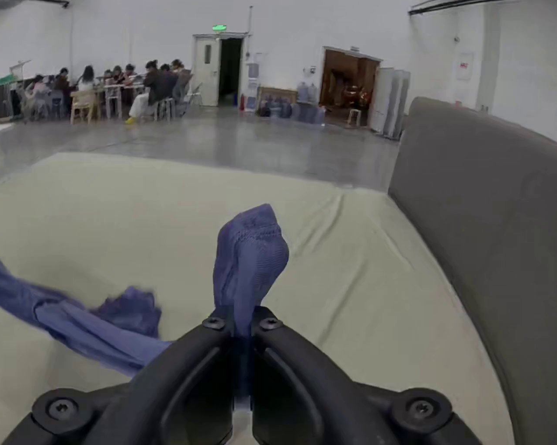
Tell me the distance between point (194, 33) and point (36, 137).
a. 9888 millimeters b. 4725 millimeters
b
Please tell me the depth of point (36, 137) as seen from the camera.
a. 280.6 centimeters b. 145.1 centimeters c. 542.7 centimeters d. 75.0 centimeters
a
